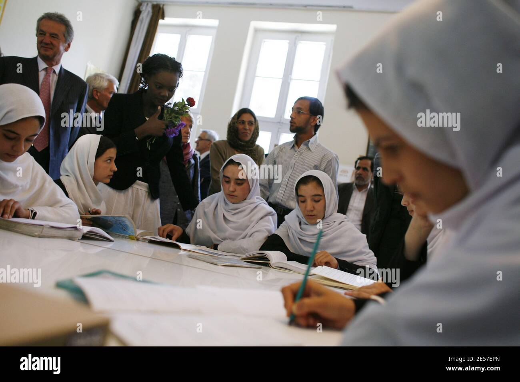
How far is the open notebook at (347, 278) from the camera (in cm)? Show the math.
Endpoints: (311, 268), (370, 284)
Physical size ~ 24.5 cm
Size in the image = sqrt((370 - 311)**2 + (284 - 268)**2) = 61 px
Focal length ~ 410 px
Depth = focal length * physical size / size in the image = 410 * 24.5 / 61 = 164.7 cm
